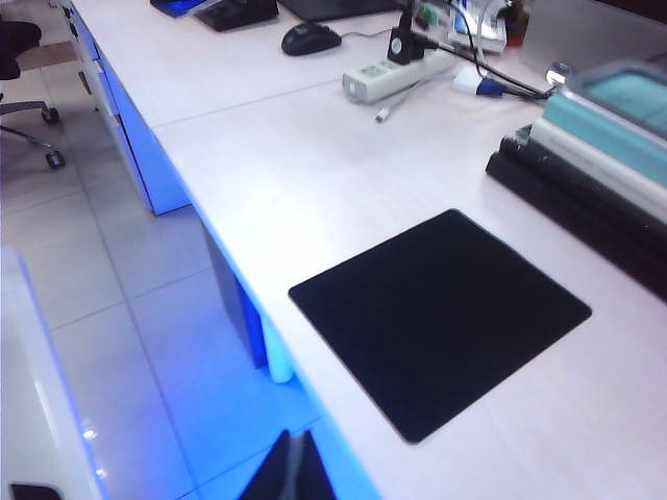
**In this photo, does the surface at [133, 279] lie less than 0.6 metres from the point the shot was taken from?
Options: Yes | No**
No

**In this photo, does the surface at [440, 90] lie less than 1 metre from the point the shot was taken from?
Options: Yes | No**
Yes

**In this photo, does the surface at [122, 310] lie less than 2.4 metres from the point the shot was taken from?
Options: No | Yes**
Yes

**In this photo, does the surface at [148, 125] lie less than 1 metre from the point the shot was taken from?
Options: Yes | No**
Yes

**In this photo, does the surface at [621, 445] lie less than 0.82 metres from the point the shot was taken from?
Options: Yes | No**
Yes

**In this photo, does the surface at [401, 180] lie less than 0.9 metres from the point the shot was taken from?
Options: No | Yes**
Yes

